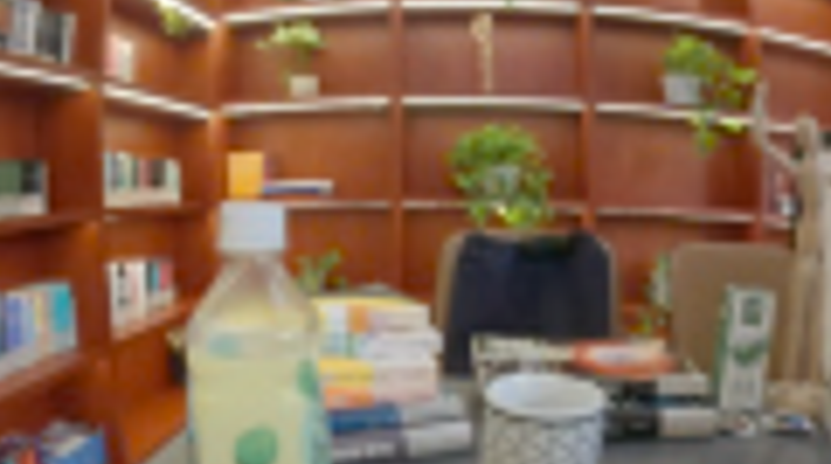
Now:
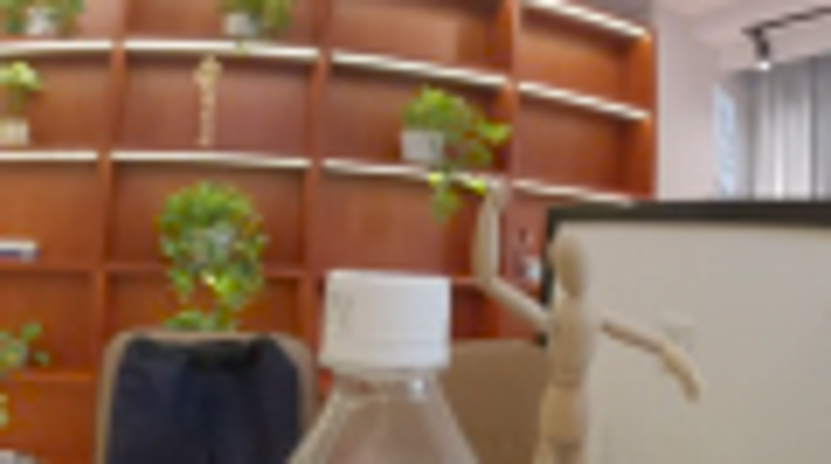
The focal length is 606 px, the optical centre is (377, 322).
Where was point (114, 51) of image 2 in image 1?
[392, 11]
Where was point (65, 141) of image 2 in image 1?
[356, 91]
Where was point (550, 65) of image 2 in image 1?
[783, 13]
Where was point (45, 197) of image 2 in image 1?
[339, 142]
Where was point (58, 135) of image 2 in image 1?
[347, 86]
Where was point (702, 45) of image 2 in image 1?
out of view
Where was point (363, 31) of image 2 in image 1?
out of view
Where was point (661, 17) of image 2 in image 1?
out of view
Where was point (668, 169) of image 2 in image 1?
out of view
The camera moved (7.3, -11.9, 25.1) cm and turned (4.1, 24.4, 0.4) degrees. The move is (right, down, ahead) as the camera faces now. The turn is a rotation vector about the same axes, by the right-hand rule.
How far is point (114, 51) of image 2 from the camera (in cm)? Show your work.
Same point in image 1: (392, 11)
Lens distortion: too large to triangulate
Estimated depth: about 198.4 cm
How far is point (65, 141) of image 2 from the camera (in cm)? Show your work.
Same point in image 1: (356, 91)
Lens distortion: too large to triangulate
Estimated depth: about 211.7 cm
